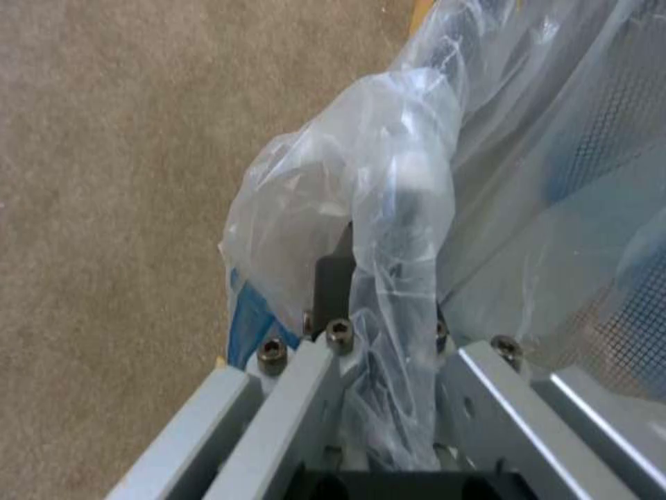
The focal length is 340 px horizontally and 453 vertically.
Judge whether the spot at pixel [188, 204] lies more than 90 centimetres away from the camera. no
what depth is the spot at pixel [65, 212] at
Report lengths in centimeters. Close to 33.0 centimetres.
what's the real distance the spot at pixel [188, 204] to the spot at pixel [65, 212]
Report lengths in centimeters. Somewhere around 11.3 centimetres.
